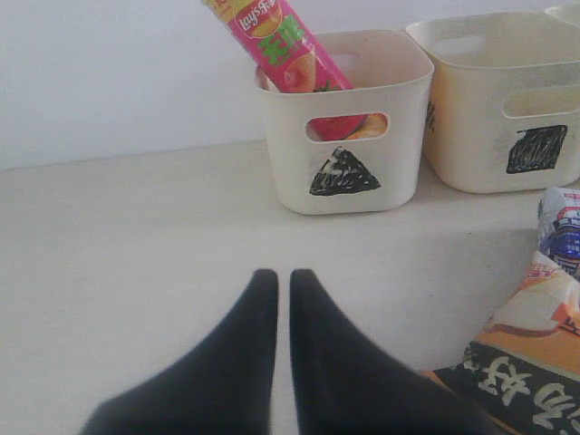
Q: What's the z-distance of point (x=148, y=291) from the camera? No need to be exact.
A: approximately 412 millimetres
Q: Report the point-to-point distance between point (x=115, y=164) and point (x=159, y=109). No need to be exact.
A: approximately 104 millimetres
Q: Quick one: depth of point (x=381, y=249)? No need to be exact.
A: approximately 427 millimetres
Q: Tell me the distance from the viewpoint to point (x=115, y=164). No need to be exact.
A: approximately 655 millimetres
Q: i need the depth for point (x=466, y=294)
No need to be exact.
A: approximately 367 millimetres
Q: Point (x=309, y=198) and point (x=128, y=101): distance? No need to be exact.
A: approximately 329 millimetres
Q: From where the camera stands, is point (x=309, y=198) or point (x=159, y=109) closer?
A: point (x=309, y=198)
